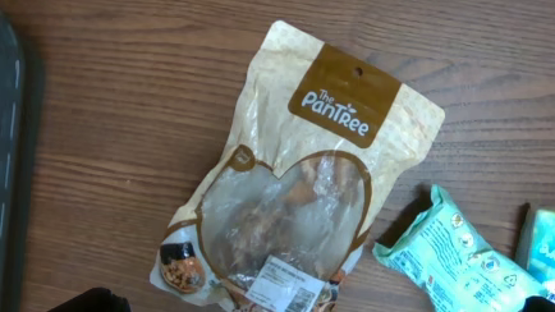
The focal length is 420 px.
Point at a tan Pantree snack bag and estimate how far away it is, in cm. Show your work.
Pixel: (335, 127)
Edges: (223, 155), (368, 228)
Apparent span = √((368 − 223)² + (228 − 155)²) = 162 px
Physical span ≈ 12.9 cm
Distance = focal length × physical span ÷ apparent span = 420 × 12.9 ÷ 162 = 33.4 cm
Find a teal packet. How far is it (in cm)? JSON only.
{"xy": [477, 287], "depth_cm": 31.0}
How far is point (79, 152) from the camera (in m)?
0.346
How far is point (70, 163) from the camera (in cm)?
34.7
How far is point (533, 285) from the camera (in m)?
0.305
